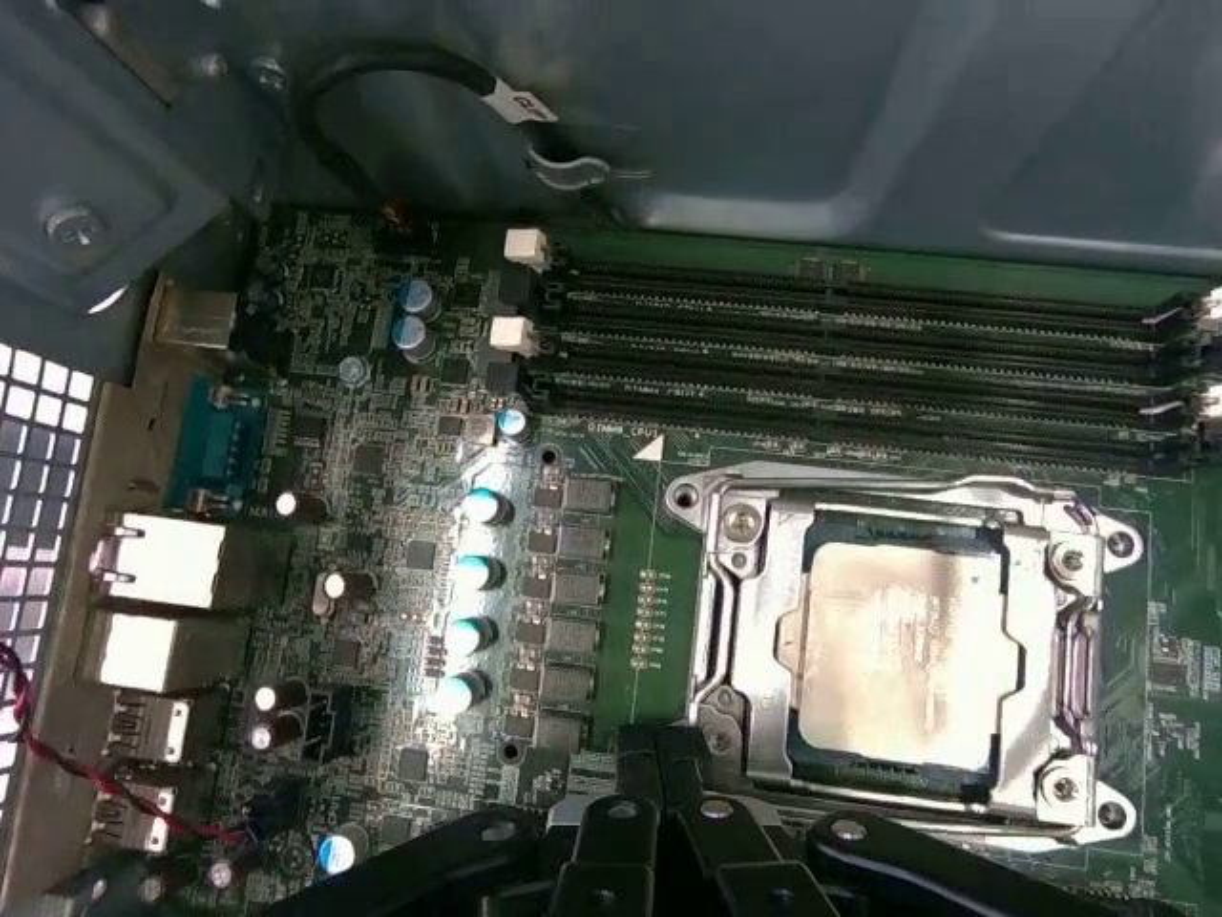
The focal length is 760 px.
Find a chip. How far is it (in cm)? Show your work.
Position in the image: (587, 495)
Edges: (564, 495), (613, 495)
Size in pixels = 613 - 564 = 49 px
True size ≈ 1.1 cm
Depth = focal length · true size / size in pixels = 760 · 1.1 / 49 = 17.1 cm
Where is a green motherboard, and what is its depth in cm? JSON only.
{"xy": [392, 444], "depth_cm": 18.0}
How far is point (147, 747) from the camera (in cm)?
15.8
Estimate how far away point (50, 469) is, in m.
0.14
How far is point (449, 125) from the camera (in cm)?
15.1
